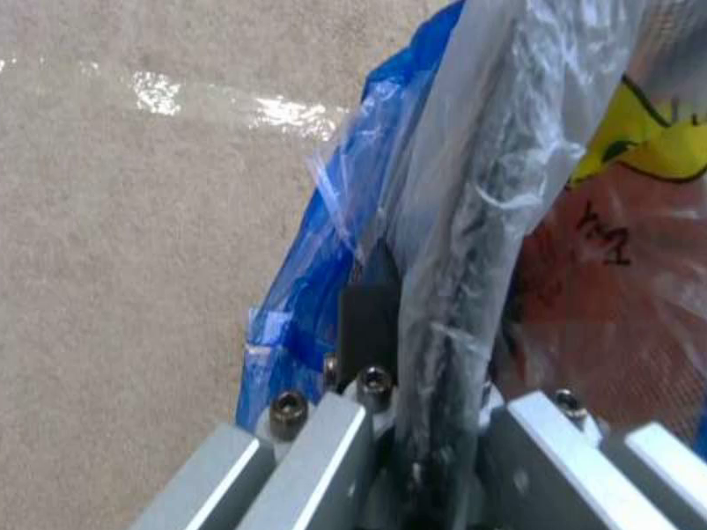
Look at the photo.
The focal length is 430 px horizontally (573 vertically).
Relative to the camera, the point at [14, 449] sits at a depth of 36.6 cm.
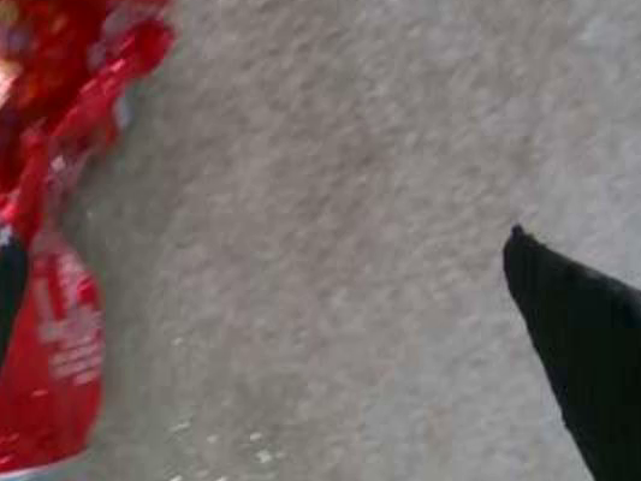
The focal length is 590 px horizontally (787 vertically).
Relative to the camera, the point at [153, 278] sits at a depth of 20.2 cm.
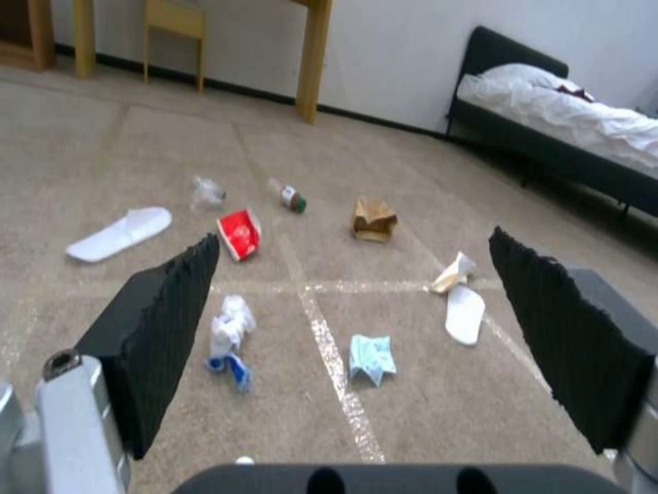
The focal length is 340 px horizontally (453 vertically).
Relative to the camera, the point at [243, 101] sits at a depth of 238.7 cm.
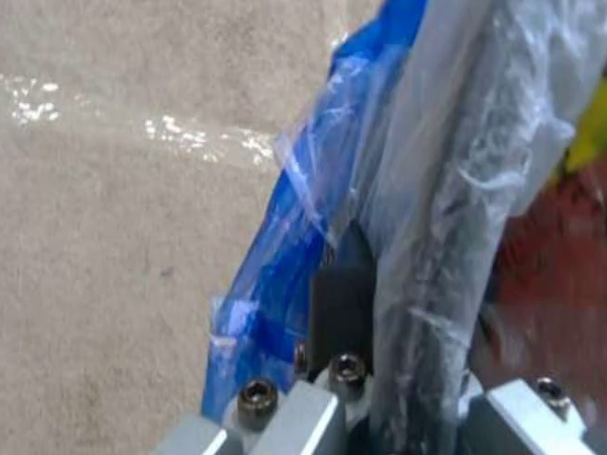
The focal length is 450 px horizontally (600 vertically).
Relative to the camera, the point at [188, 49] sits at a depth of 57.5 cm.
